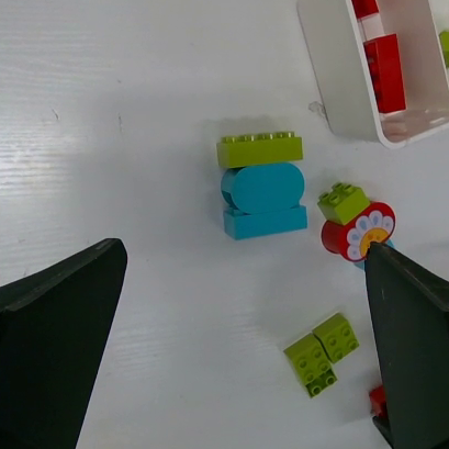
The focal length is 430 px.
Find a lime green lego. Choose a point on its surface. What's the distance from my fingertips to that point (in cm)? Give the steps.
Where the fingertips would meet: pixel (238, 250), depth ≈ 14.9 cm
Lime green lego: pixel (267, 148), depth ≈ 34.0 cm
Forward = object depth − fingertip depth = 34.0 − 14.9 = 19.1 cm
Right of the fingertips ≈ 1.5 cm
Down from the fingertips ≈ -5.9 cm
Straight-line distance = √(forward² + right² + down²) = √(19.1² + 1.5² + (-5.9)²) = 20.0 cm
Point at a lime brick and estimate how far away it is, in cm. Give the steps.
Location: (307, 358)
Edges: (298, 341), (319, 378)
Apparent size = √((319 − 298)² + (378 − 341)²) = 43 px
True size ≈ 3.9 cm
Distance = focal length × true size ÷ apparent size = 430 × 3.9 ÷ 43 = 39.0 cm
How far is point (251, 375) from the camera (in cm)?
39.5
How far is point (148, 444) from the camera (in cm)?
37.0
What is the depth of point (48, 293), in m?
0.098
